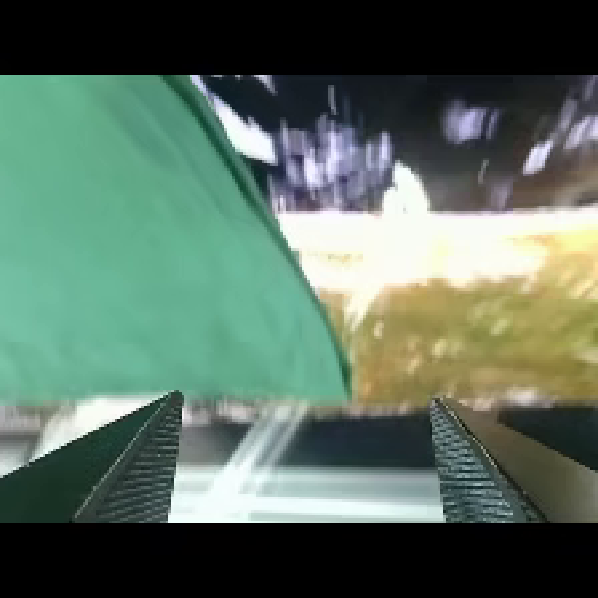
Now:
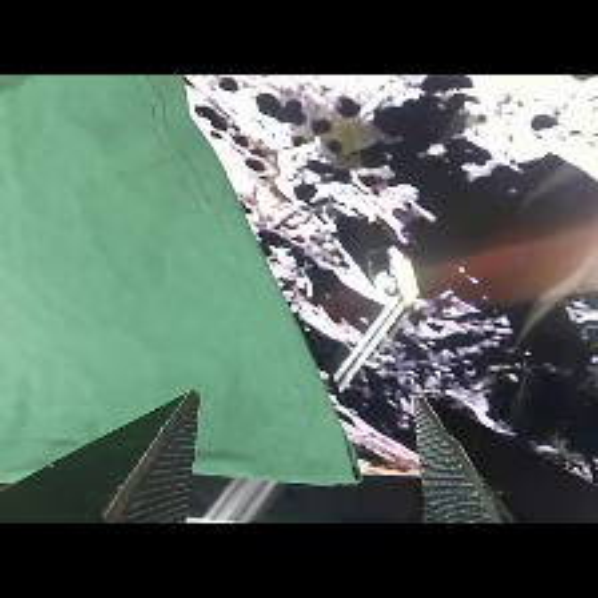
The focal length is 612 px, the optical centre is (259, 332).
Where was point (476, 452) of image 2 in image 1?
on the gripper
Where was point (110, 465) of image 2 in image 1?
on the gripper
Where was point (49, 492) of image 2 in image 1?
on the gripper
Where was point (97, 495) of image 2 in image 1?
on the gripper
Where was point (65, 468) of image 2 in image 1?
on the gripper
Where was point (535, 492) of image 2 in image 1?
on the gripper
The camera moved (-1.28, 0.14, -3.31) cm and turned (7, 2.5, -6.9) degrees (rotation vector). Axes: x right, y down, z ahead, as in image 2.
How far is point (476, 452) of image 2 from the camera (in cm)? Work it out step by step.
In image 1: it moves with the camera, so can't triangulate
Estimated depth ≈ 14.6 cm
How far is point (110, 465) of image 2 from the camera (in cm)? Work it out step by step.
In image 1: it moves with the camera, so can't triangulate
Estimated depth ≈ 13.3 cm
